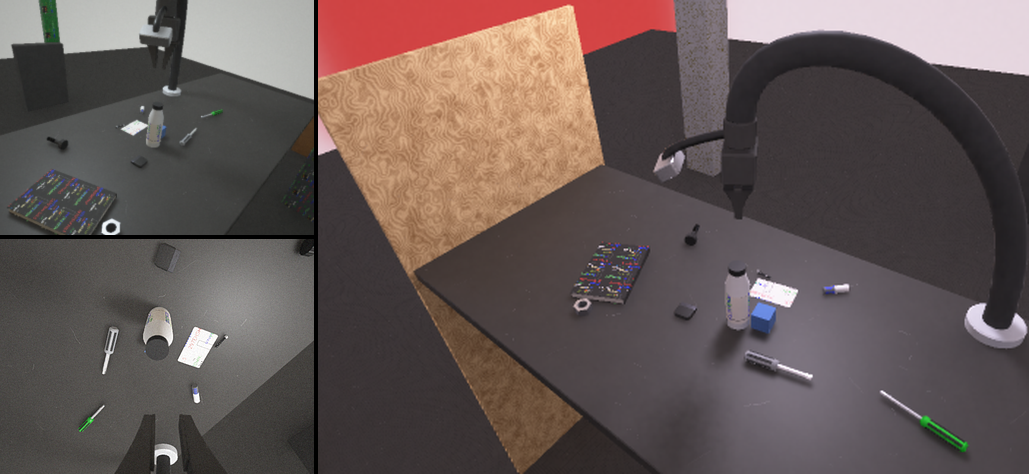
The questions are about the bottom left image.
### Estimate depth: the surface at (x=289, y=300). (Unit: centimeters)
30.2

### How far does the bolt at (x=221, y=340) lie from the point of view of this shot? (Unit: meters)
0.339

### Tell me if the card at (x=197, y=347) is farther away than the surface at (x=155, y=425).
No

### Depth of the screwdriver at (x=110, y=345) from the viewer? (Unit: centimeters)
33.7

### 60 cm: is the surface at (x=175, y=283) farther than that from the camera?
No

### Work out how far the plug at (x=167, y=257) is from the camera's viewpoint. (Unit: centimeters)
26.5

